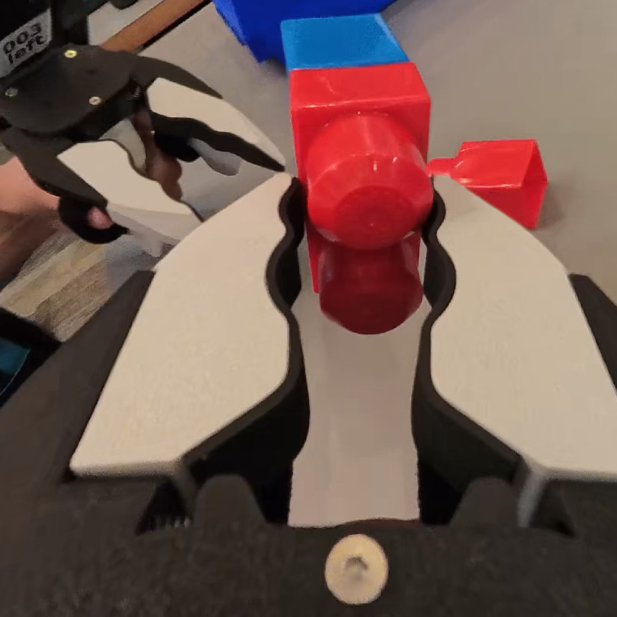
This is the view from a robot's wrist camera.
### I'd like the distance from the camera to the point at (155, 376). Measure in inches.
About 3 inches.

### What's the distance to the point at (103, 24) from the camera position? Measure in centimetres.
About 77 centimetres.

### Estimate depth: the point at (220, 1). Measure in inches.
About 20 inches.

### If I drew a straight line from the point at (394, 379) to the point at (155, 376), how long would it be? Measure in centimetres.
About 17 centimetres.

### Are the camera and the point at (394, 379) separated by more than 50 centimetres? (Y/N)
N.

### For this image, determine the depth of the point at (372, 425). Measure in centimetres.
About 23 centimetres.

